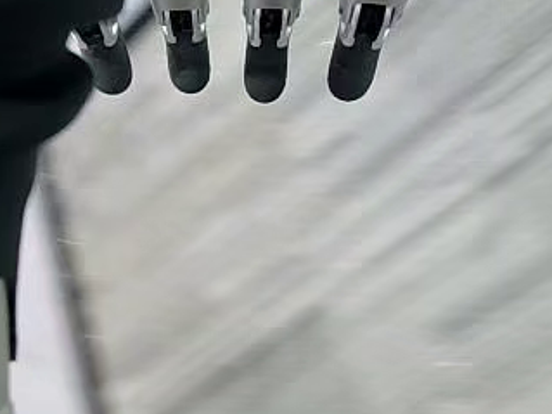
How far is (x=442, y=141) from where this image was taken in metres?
0.76

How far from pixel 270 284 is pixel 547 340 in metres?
0.38

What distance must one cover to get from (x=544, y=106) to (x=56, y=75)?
736 mm

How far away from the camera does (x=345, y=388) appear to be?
2.396ft

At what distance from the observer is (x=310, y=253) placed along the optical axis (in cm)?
82.2

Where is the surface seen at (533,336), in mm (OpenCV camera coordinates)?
(280, 142, 628)

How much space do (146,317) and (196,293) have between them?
0.408ft

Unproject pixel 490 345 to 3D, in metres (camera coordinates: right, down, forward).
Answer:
(0.242, 0.158, 0.648)

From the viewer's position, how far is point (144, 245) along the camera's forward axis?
40.72 inches

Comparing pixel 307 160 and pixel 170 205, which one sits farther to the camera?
pixel 170 205

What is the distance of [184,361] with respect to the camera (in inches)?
35.27

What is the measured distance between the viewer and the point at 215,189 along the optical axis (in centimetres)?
97.2

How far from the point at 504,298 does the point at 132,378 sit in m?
0.63

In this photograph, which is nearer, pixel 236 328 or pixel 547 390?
pixel 547 390

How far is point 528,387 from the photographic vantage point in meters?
0.61

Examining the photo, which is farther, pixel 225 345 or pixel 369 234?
pixel 225 345

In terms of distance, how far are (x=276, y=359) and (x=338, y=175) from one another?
28.9 cm

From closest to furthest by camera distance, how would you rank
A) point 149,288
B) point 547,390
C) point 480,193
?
point 547,390 → point 480,193 → point 149,288

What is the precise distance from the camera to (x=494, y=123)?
2.397 ft

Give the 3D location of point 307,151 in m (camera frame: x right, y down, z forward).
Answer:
(0.049, -0.089, 0.881)

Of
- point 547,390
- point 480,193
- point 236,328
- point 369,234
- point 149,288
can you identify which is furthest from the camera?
point 149,288

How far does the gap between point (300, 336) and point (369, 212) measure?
0.20 m

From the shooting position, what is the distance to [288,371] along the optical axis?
78.7 centimetres
